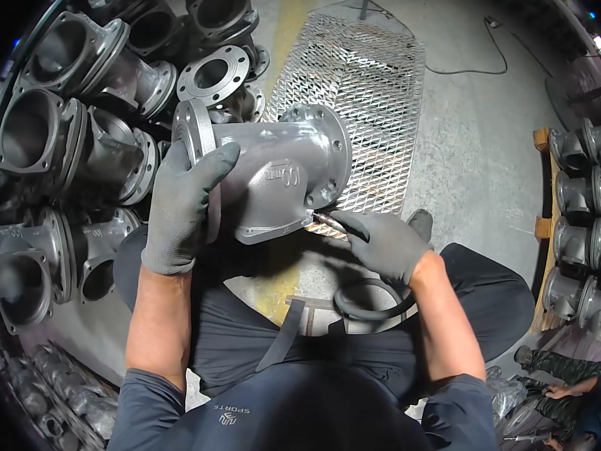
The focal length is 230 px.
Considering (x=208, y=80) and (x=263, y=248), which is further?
(x=263, y=248)

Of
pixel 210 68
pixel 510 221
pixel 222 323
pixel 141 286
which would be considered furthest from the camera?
pixel 510 221

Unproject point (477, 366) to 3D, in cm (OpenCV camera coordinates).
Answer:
(24.2, 19.6, 20.2)

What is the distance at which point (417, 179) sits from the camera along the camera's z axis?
71.1 centimetres

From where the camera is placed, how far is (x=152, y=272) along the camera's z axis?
206 mm

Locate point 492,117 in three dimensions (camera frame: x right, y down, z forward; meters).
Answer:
(0.863, -0.506, 0.684)

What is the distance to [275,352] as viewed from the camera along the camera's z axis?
1.140ft

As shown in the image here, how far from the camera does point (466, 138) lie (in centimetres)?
69.1

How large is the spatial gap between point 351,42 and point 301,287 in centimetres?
79.2

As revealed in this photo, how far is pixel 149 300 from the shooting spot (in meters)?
0.211

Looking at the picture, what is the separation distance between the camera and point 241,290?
0.761 metres

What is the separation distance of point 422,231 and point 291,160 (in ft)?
1.695

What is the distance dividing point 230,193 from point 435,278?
29.3 cm

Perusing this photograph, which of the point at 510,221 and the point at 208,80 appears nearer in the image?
the point at 208,80

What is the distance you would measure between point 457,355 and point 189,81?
817 millimetres

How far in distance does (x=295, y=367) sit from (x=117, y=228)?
563 mm

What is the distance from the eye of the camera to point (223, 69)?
0.497 metres

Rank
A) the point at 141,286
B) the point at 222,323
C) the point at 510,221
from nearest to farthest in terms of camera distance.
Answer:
the point at 141,286 → the point at 222,323 → the point at 510,221

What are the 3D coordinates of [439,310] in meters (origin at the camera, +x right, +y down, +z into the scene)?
(0.177, 0.108, 0.240)

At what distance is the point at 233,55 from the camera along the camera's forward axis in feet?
1.585

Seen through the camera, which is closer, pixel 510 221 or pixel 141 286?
pixel 141 286

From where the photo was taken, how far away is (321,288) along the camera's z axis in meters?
0.734

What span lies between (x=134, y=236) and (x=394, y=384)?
49.4cm
